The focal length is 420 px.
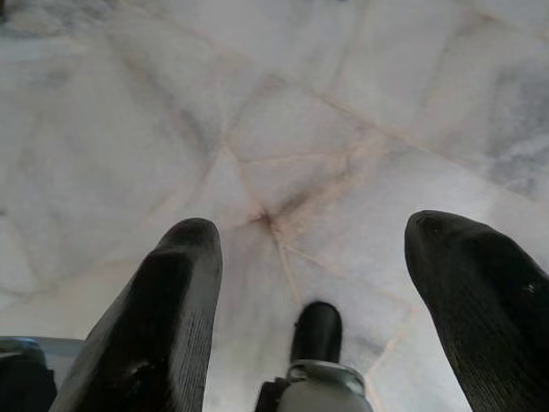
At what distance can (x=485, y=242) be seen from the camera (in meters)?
0.075

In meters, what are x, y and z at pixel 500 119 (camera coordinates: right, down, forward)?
(0.359, -0.137, 0.668)

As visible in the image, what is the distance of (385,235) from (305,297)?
15.6cm

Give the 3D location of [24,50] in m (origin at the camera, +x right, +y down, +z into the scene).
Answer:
(-0.488, -0.303, 0.813)

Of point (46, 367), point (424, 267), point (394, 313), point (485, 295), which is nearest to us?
point (485, 295)

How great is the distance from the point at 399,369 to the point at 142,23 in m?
0.730

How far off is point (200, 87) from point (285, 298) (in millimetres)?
378

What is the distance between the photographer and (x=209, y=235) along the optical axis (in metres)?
0.094

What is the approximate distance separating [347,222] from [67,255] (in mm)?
463

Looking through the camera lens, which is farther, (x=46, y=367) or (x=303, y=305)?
(x=303, y=305)

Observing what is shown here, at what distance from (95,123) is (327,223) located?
44.2 cm

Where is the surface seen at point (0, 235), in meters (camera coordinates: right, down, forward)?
(-0.470, 0.051, 0.718)

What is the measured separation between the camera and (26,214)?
2.361ft

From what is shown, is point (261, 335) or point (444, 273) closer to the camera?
point (444, 273)

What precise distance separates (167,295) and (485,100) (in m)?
0.728

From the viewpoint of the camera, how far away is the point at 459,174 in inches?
26.01

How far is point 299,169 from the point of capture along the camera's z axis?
681mm

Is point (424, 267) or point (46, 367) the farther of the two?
point (46, 367)

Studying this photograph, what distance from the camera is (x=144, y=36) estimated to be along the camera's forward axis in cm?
75.7

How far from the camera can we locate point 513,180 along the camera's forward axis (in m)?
0.655

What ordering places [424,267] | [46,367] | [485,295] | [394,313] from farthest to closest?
1. [394,313]
2. [46,367]
3. [424,267]
4. [485,295]

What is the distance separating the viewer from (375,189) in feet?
2.185

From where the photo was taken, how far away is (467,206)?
653 mm
